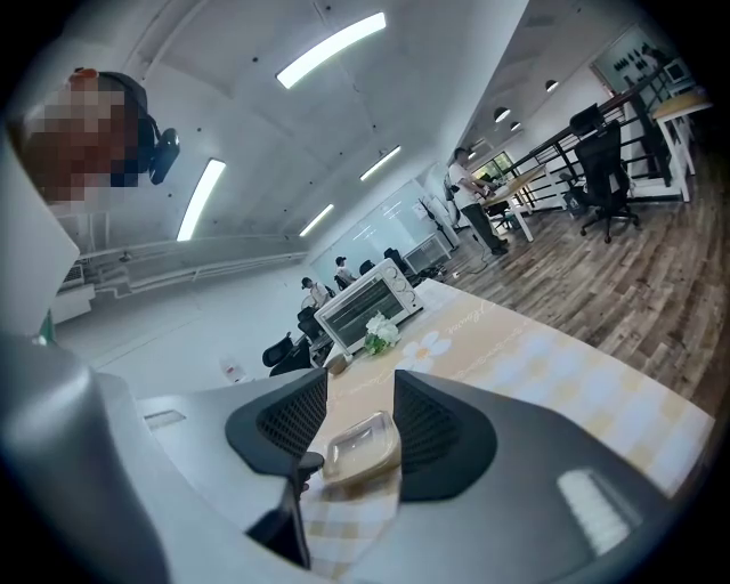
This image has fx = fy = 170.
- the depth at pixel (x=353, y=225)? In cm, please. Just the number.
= 492
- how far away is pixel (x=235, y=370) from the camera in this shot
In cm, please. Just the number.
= 230
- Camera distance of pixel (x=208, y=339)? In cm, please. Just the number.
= 221
